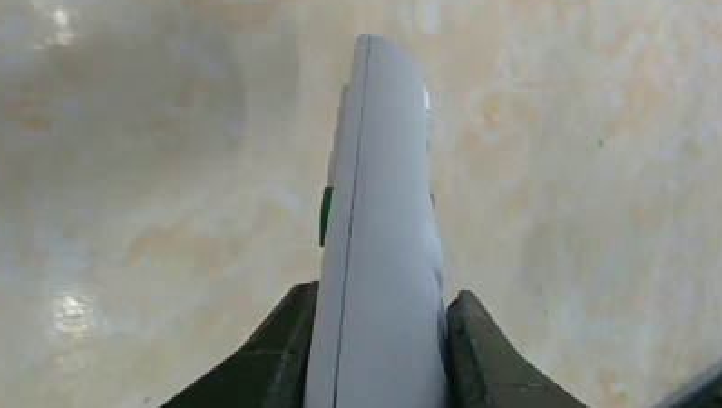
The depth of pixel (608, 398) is 459 millimetres.
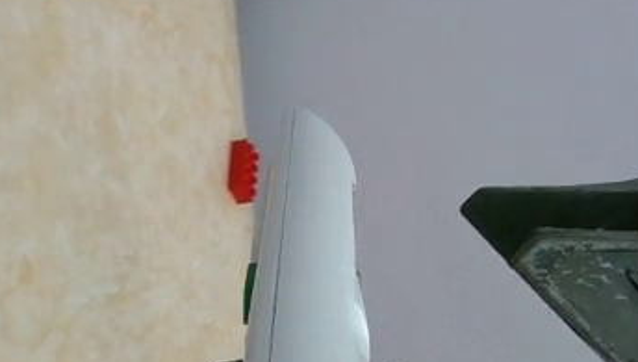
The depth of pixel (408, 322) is 908 millimetres.
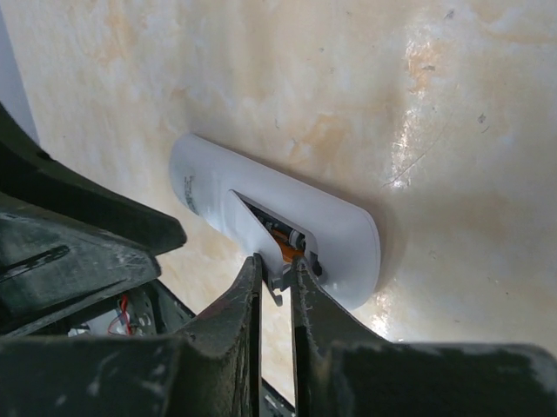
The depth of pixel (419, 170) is 123 millimetres.
